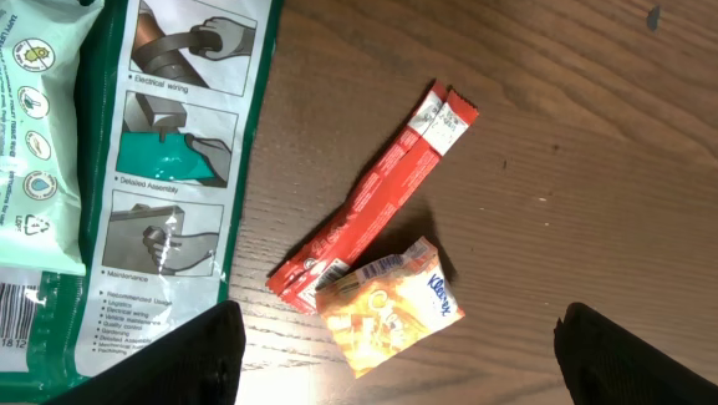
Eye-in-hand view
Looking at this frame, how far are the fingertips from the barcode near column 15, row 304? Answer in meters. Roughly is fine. About 0.21 m.
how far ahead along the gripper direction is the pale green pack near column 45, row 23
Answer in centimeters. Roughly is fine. About 10 cm.
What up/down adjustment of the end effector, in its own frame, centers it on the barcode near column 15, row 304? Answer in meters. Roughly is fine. 0.06 m down.
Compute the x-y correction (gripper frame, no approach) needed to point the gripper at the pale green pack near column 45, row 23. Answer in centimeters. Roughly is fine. 14 cm left, 6 cm up.
